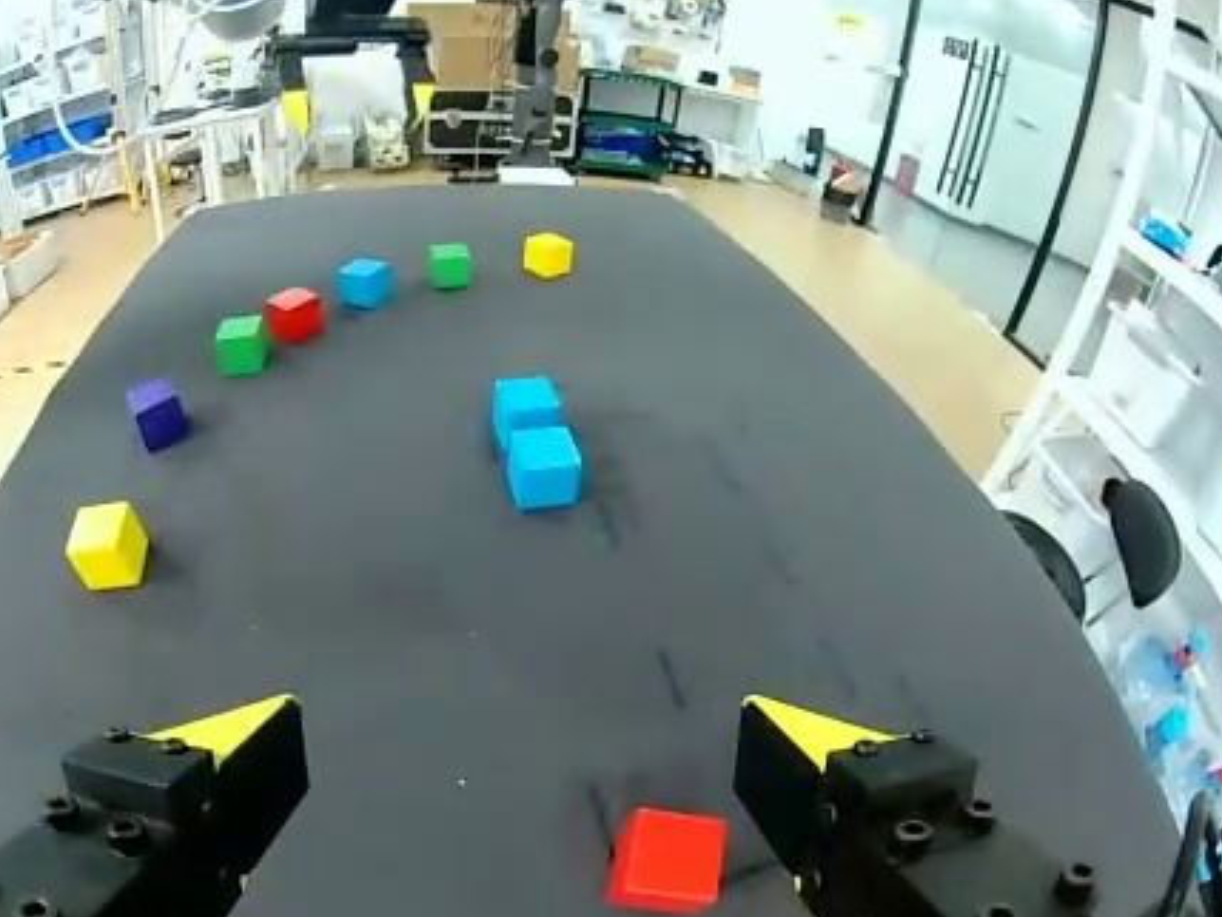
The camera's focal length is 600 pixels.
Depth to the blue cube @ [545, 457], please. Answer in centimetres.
about 29.3 cm

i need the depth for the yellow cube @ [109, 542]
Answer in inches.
about 8.7 in

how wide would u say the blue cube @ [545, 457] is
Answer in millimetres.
about 36 mm

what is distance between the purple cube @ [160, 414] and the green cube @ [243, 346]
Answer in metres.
about 0.083 m

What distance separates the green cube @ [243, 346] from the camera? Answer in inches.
about 14.2 in

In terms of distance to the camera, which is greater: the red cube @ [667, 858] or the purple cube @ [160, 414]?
the purple cube

